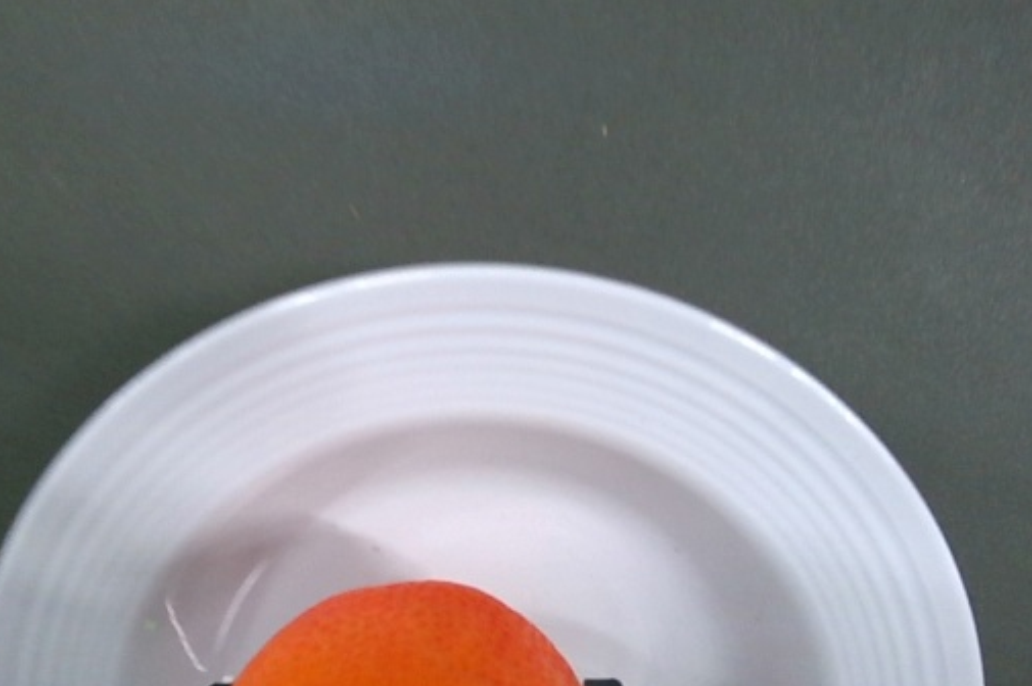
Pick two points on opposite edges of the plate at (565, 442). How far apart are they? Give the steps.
Real span ≈ 19.5 cm
Opposite edges: (7, 538), (954, 571)
Span in pixels = √((954 − 7)² + (571 − 538)²) = 948 px
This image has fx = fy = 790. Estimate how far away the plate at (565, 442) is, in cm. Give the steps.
Distance from the camera = focal length × real span / span in pixels = 790 × 19.5 / 948 = 16.2 cm
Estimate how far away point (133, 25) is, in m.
0.17
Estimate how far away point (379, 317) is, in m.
0.15
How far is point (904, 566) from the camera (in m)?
0.17
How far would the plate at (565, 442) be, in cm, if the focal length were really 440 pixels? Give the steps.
Distance from the camera = focal length × real span / span in pixels = 440 × 19.5 / 948 = 9.1 cm
